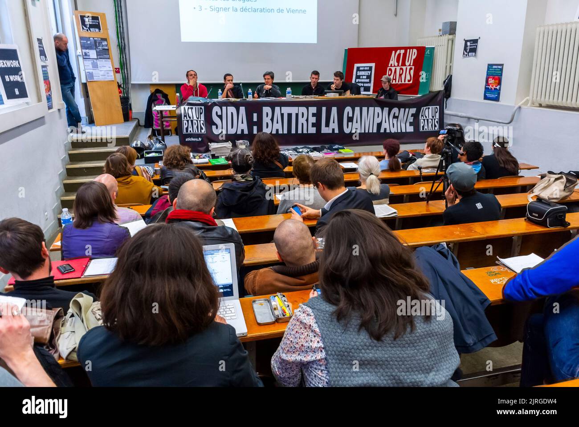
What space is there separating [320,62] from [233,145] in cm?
469

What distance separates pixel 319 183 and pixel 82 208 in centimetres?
149

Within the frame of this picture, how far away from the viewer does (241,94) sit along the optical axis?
761cm

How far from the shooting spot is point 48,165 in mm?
5043

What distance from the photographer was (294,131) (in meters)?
6.69

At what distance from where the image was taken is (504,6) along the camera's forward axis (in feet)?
23.4

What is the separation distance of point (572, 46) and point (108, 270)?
684 cm

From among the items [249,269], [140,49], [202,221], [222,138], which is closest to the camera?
[202,221]

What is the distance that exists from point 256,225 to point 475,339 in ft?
5.59

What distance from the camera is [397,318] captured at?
121 centimetres

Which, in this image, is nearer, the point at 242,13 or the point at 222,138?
the point at 222,138

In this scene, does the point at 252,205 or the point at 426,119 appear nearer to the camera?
the point at 252,205

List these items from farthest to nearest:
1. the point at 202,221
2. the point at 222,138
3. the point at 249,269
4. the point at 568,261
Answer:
the point at 222,138
the point at 249,269
the point at 202,221
the point at 568,261

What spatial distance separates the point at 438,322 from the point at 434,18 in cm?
1029

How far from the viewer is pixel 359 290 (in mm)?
1251

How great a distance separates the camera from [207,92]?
26.6 ft

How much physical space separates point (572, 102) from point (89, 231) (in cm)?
666

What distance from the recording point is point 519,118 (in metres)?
7.06

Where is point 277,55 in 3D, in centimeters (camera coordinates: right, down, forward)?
(-28, -357, 966)

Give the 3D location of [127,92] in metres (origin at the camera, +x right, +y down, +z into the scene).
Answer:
(-3.41, -2.55, 8.99)

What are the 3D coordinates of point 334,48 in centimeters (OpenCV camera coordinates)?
(105, -389, 1008)

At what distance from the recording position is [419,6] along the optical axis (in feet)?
32.8
